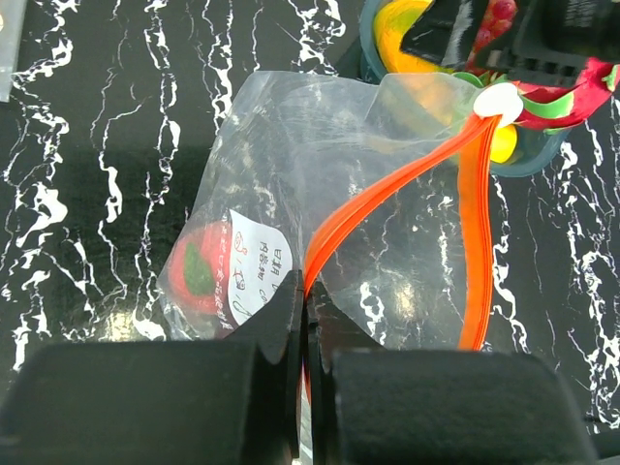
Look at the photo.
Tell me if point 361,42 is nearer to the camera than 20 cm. No.
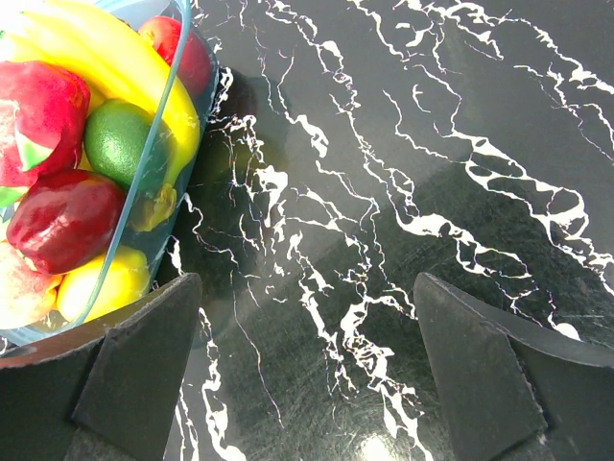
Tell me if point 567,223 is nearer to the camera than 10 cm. No.
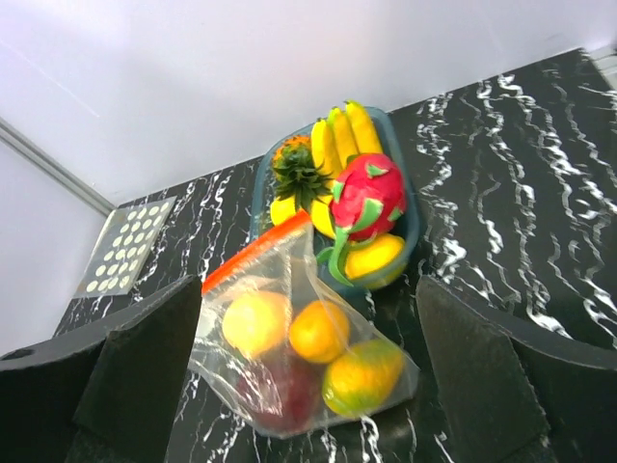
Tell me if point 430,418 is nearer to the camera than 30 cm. No.
